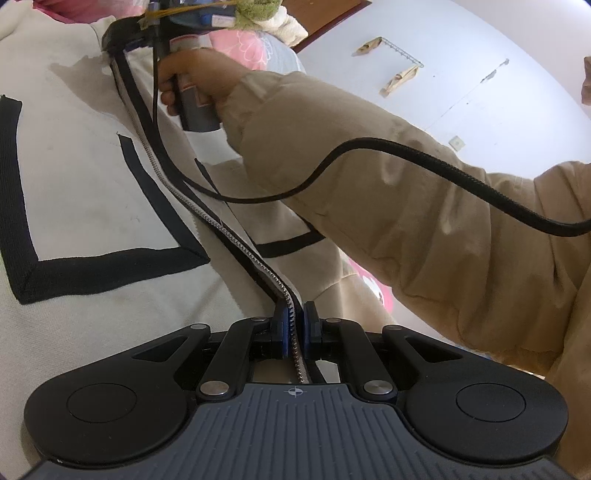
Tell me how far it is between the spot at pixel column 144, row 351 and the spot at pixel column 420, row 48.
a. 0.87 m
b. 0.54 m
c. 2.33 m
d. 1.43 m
c
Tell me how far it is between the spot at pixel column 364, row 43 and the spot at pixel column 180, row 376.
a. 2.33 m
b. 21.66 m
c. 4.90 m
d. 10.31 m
a
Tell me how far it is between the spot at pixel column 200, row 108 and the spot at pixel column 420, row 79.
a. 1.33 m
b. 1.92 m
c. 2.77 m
b
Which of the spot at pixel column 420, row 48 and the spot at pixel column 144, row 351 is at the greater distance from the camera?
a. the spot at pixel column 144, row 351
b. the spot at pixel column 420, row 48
b
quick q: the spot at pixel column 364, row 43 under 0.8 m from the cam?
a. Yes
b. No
b
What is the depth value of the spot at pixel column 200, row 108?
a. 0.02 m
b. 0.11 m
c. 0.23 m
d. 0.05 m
c
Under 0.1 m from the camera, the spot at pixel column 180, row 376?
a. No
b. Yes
b
